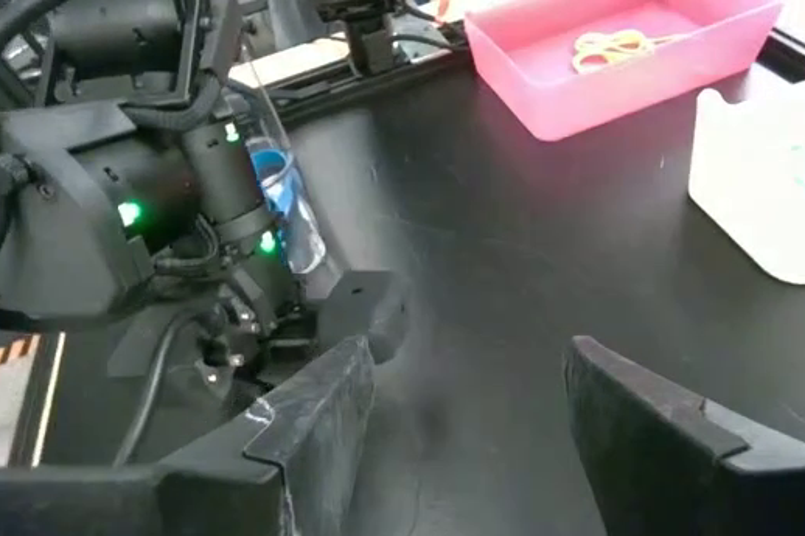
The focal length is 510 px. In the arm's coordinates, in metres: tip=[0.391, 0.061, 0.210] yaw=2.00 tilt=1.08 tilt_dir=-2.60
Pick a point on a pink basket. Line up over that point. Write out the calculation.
Pink basket: at (563, 101)
Spot straight below the gripper: below the image
Offset right in the image ≈ 0.076 m
Offset up in the image ≈ 0.350 m
Image right, in the arm's axes = (cos(yaw), sin(yaw)) = (cos(2.00), sin(2.00)) = (-0.416, 0.909)
Image up, in the arm's axes = (-sin(yaw), cos(yaw)) = (-0.909, -0.416)
Move = offset right × image right + offset up × image up = 0.076 × (-0.416, 0.909) + 0.350 × (-0.909, -0.416) = (-0.350, -0.077) m
Goal = tip + move = (0.391, 0.061) + (-0.350, -0.077) = (0.041, -0.016) m
Distance to move = √((-0.350)² + (-0.077)²) = 0.358 m
Lined up already (within 0.02 m)? 0.358 ≥ 0.02, so no
